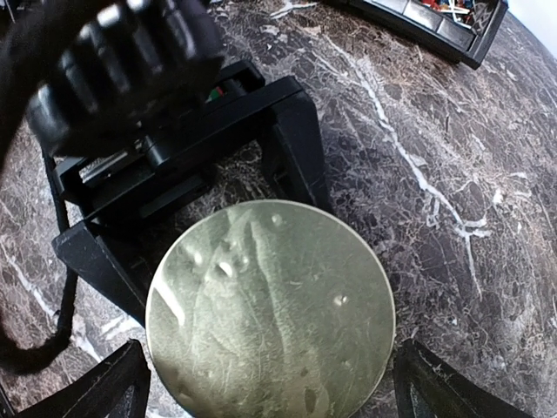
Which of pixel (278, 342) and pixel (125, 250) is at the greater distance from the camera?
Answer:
Pixel (125, 250).
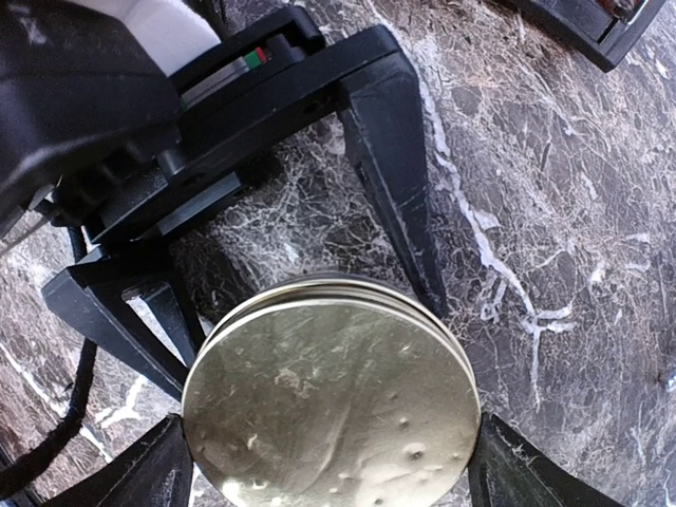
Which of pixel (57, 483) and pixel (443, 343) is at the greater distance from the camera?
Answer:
Pixel (57, 483).
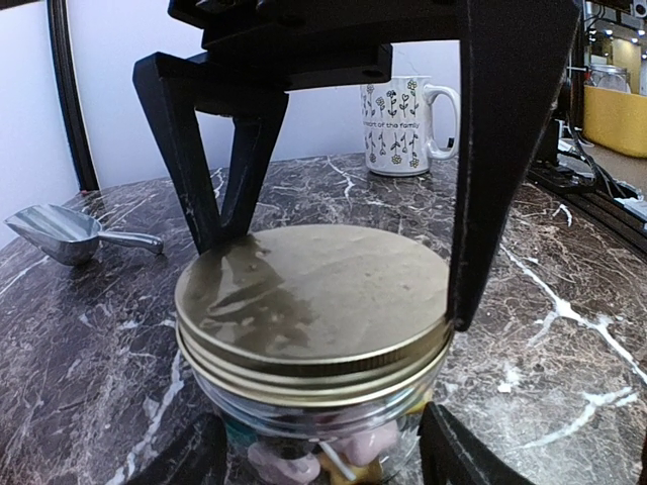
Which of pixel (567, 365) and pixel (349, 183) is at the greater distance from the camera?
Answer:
Pixel (349, 183).
